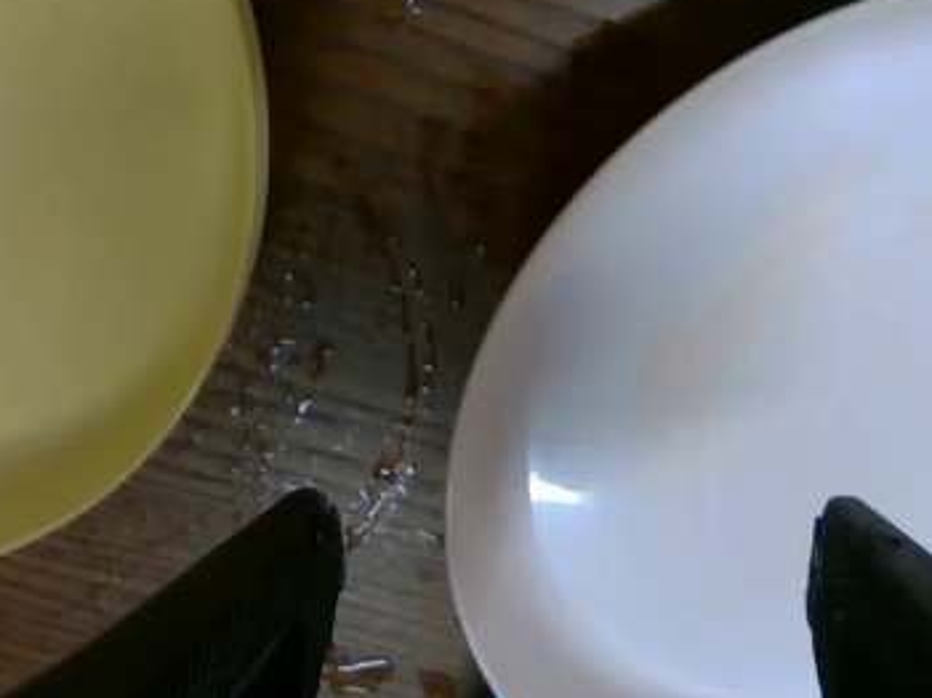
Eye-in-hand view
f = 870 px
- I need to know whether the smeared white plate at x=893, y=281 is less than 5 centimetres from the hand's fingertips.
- no
